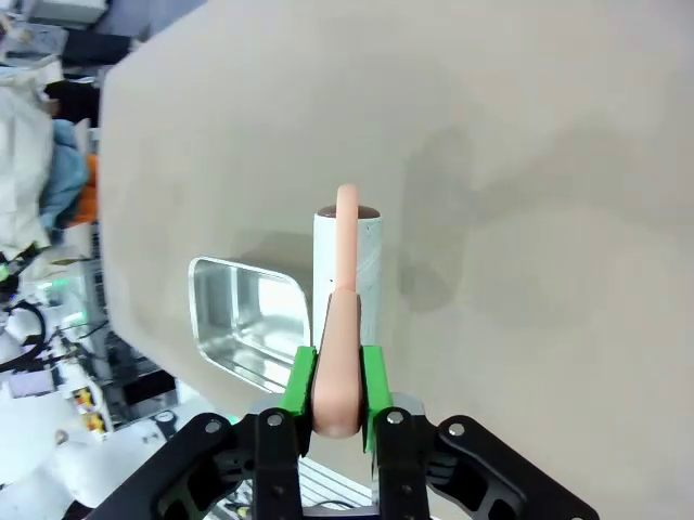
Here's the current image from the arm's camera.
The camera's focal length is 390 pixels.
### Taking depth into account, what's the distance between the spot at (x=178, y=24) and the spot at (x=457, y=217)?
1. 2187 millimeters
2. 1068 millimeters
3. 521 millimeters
3.

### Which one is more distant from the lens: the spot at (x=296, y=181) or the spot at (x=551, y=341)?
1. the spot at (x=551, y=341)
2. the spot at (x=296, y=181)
2.

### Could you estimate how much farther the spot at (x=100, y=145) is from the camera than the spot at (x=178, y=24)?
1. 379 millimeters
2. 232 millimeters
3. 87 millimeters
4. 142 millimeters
2.

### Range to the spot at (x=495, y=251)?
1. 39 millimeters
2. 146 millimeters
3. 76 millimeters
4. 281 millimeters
4.

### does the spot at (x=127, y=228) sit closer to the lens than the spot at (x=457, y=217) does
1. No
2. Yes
1.

